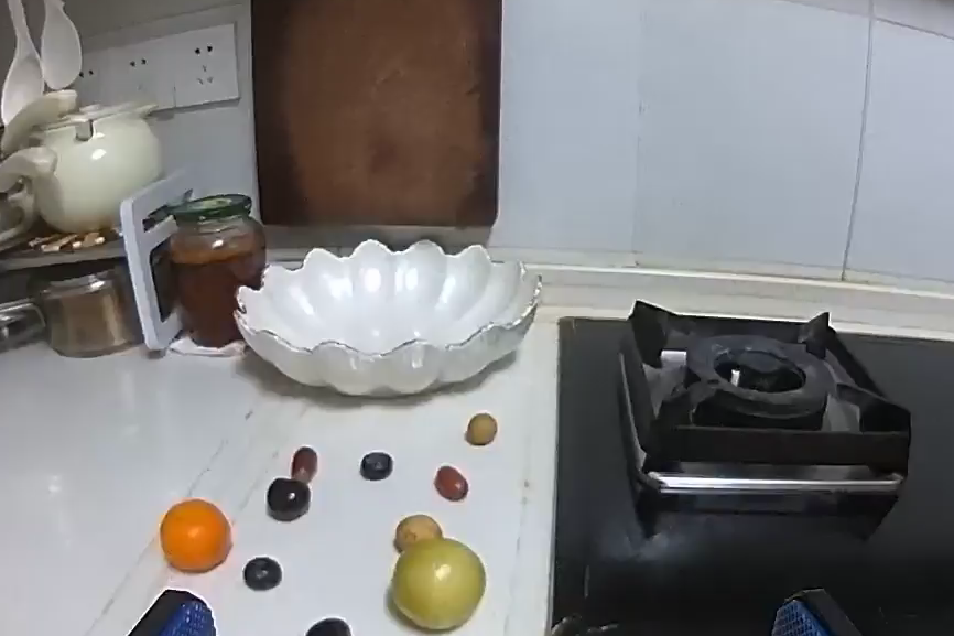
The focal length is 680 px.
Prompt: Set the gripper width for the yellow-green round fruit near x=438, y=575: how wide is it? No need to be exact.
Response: 5 cm

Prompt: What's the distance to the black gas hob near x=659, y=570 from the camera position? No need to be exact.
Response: 38 cm

